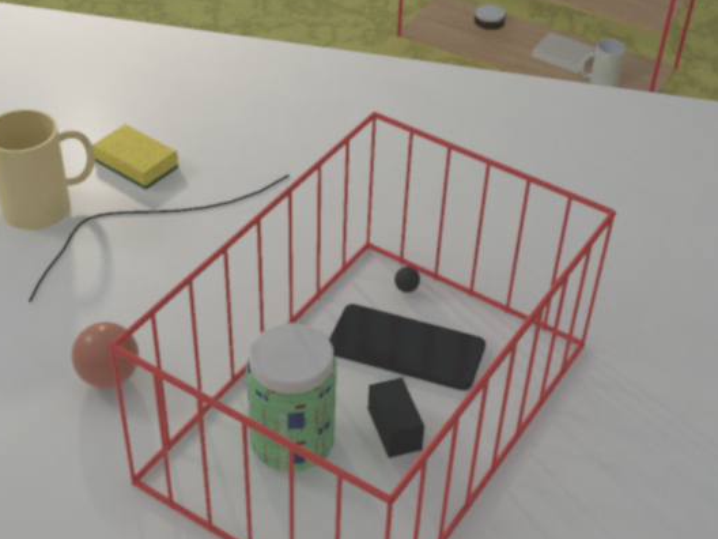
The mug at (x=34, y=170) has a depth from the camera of 1.32 meters.
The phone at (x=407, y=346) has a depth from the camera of 1.25 meters.
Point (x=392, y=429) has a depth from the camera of 1.13 meters.
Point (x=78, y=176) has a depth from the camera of 1.40 meters.
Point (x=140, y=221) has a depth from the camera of 1.39 meters.
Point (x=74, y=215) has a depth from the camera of 1.39 meters.
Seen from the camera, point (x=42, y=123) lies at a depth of 1.36 meters.
